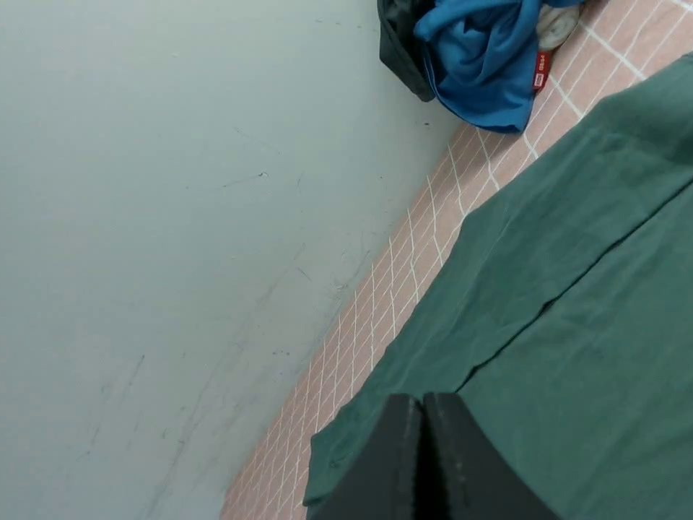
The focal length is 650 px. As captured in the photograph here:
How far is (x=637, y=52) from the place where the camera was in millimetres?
443

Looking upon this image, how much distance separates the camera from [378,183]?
2.696ft

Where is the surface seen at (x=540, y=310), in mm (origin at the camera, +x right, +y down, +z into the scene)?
(127, 34, 422)

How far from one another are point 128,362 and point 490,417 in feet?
2.248

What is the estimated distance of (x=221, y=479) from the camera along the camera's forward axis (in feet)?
3.682

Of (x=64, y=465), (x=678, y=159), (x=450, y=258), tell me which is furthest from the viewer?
(x=64, y=465)

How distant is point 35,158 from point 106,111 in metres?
0.104

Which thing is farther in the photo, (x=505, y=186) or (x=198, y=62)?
(x=198, y=62)

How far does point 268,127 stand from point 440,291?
0.316 meters

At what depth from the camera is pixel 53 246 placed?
0.855m

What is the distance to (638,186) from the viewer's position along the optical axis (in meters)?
0.375

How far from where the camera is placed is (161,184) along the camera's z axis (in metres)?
0.821

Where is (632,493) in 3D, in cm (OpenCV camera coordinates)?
(12.9, 10.6, 28.6)

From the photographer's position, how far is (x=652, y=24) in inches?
17.25

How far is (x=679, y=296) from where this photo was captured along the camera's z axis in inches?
12.16

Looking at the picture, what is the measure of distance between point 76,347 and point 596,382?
2.600ft

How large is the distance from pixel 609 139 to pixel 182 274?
631mm

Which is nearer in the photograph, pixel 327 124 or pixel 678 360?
pixel 678 360

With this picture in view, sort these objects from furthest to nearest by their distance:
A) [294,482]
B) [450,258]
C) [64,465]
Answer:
[64,465]
[294,482]
[450,258]

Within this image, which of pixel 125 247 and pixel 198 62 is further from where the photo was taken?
pixel 125 247

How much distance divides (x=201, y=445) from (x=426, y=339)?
62.6cm

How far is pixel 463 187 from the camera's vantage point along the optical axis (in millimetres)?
666

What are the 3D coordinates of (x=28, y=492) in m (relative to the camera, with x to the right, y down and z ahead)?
(-0.513, 0.378, 1.105)
